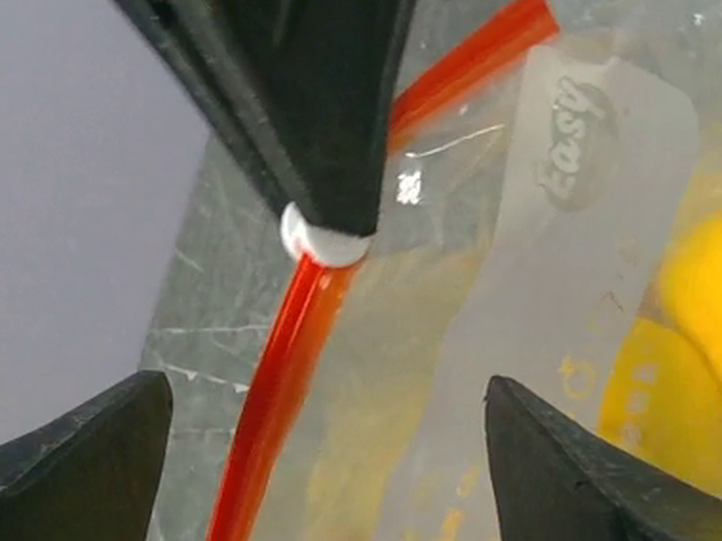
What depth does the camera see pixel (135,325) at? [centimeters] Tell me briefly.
The distance from the camera to pixel (135,325) is 78.6 cm.
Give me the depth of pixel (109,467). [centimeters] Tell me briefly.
Pixel (109,467) sits 11.3 cm from the camera.
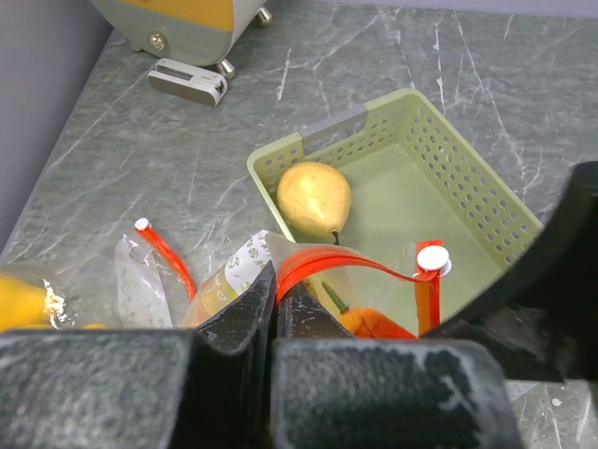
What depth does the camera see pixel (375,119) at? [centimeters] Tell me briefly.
The distance from the camera to pixel (375,119) is 40.7 cm.
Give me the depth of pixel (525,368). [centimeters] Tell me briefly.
Pixel (525,368) sits 16.3 cm from the camera.
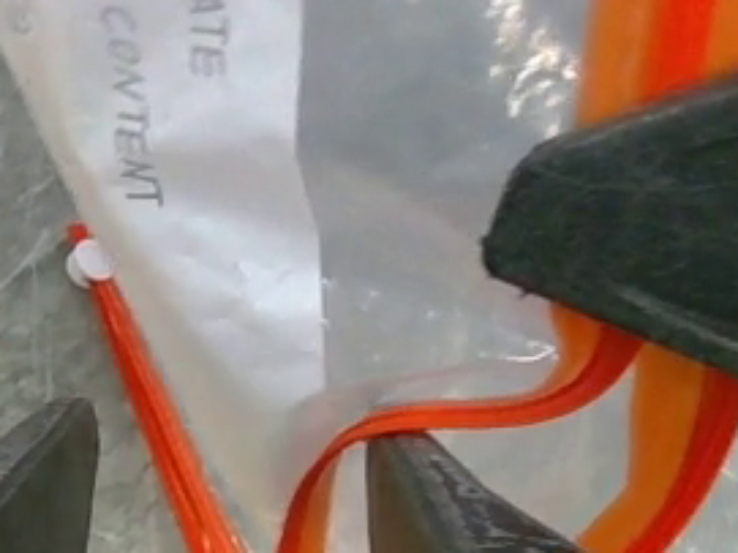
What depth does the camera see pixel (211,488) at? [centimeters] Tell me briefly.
The distance from the camera to pixel (211,488) is 11.5 cm.
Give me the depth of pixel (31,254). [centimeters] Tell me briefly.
Pixel (31,254) sits 36.2 cm from the camera.
